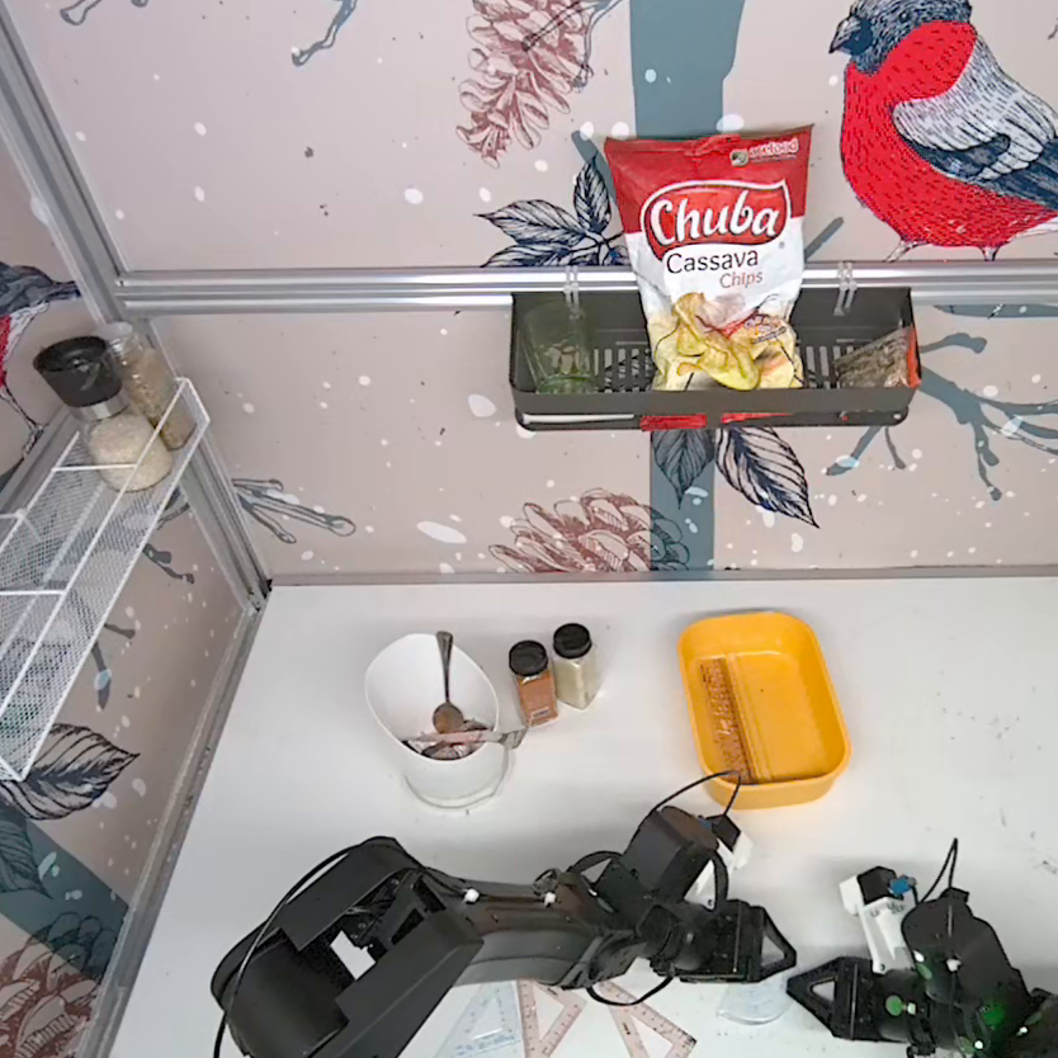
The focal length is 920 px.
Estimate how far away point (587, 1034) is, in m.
0.856
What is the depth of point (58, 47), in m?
0.788
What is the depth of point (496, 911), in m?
0.562
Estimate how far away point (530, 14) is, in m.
0.797
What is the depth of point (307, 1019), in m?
0.471
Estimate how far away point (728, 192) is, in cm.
80.5
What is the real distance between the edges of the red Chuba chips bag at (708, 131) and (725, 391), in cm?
22.0
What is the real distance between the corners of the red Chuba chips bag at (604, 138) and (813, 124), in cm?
18.5
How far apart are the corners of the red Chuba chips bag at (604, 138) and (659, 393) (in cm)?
22.2
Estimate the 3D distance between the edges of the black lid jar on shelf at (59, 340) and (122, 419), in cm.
8.3
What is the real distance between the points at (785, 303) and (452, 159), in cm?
34.8
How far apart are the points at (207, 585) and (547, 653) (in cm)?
49.1
